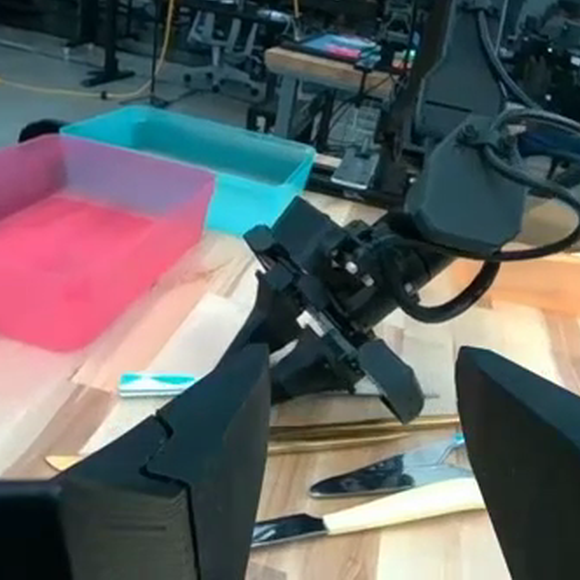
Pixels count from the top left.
### Is the yellow handle at (448, 498) within a radius of 0.6 meters around the gripper fingertips?
[1] Yes [2] No
[1] Yes

### Shift needed to aim at the blade at (299, 526), excluding any forward motion?
[1] left: 0.017 meters / up: 0.169 meters [2] left: 0.017 meters / down: 0.169 meters
[2] left: 0.017 meters / down: 0.169 meters

### how far in front of the tool tip is the blade at (299, 526), along the approach
[1] 0.316 meters [2] 0.205 meters [3] 0.133 meters [4] 0.086 meters
[3] 0.133 meters

